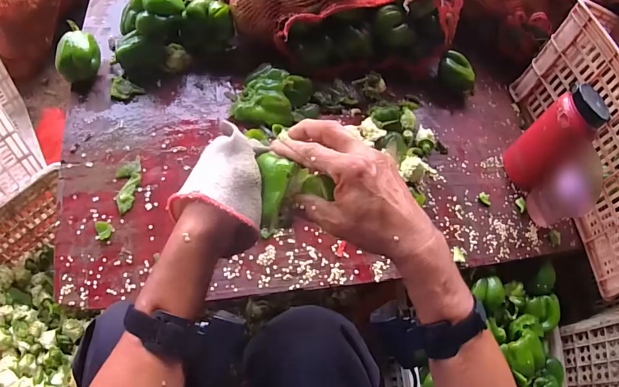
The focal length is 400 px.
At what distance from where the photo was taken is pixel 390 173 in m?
0.34

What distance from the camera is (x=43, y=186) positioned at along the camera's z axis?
1.824 ft

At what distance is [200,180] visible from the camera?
341mm

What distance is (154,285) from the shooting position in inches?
11.96

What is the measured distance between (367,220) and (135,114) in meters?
0.41

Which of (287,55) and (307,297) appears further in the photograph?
(307,297)

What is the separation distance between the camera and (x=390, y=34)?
66.6 cm

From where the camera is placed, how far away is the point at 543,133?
0.56 meters

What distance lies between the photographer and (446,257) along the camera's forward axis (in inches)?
13.01

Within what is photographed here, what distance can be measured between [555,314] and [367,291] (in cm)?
39.3

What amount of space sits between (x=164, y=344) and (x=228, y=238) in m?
0.11

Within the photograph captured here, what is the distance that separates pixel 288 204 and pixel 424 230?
128mm

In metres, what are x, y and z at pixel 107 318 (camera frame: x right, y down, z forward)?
(-0.202, 0.124, 0.344)

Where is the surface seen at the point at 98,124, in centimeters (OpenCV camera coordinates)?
(-31.3, -11.3, 52.9)

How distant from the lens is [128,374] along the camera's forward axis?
0.27 m

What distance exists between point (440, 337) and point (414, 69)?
0.52 m

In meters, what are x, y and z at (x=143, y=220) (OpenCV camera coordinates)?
(-0.218, 0.032, 0.486)

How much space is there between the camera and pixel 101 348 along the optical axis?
0.33m

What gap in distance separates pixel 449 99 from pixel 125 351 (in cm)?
66.5
